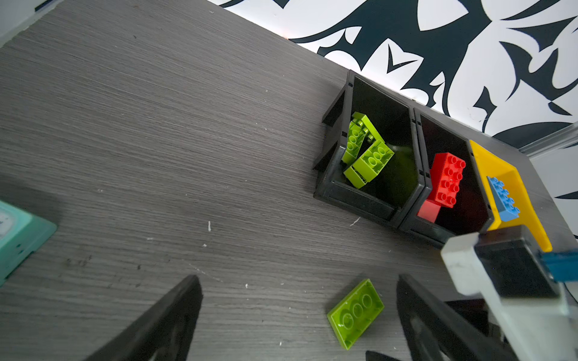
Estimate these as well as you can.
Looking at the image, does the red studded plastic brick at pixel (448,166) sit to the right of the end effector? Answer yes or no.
yes

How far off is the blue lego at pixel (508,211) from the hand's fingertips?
39.2 cm

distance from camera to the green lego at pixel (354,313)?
21.5 cm

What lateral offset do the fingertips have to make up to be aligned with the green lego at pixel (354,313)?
6.3 cm right

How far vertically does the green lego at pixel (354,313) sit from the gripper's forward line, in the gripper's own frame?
13.5 cm down

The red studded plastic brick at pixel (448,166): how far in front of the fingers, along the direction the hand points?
18.2 cm

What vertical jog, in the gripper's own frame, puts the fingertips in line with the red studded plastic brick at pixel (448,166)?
2.7 cm down

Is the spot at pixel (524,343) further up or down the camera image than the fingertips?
down

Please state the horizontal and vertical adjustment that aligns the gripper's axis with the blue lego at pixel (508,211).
32.9 cm right, then 10.2 cm down

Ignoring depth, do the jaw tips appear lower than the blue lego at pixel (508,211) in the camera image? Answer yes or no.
yes

